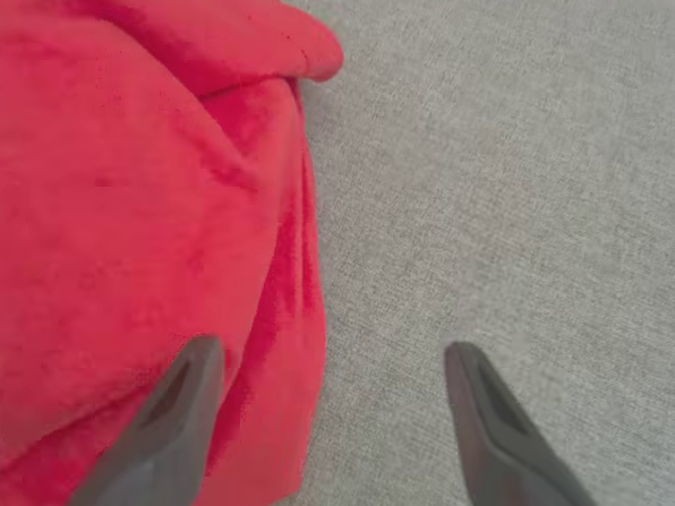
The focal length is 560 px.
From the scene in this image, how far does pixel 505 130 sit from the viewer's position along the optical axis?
21.8cm

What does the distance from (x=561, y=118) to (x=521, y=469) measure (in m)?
0.18

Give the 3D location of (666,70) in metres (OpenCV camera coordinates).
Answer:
(0.139, -0.077, 0.247)

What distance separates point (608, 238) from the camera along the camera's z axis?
0.656ft

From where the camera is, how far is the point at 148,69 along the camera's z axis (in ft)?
0.43

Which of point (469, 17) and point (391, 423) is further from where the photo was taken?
point (469, 17)

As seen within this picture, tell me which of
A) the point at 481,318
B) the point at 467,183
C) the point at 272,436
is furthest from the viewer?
the point at 467,183

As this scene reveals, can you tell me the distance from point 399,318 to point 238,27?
0.10 m

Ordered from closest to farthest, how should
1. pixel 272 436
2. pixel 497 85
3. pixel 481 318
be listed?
pixel 272 436
pixel 481 318
pixel 497 85

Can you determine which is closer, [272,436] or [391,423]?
[272,436]

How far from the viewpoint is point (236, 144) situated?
0.488 ft

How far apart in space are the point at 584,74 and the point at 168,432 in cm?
22.6

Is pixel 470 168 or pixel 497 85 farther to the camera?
pixel 497 85

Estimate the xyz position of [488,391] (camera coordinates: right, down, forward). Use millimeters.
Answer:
(25, 23, 94)

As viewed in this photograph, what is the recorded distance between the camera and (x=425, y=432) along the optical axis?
0.16 m

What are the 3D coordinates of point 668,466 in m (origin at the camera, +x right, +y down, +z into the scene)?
(0.099, 0.064, 0.165)

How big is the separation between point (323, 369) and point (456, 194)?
3.29 inches

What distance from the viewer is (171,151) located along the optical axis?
0.413 ft

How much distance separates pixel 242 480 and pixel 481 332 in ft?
0.29

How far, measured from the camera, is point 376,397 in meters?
0.17

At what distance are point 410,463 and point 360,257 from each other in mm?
67

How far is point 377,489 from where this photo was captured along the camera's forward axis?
0.512 ft

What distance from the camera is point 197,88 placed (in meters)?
0.15
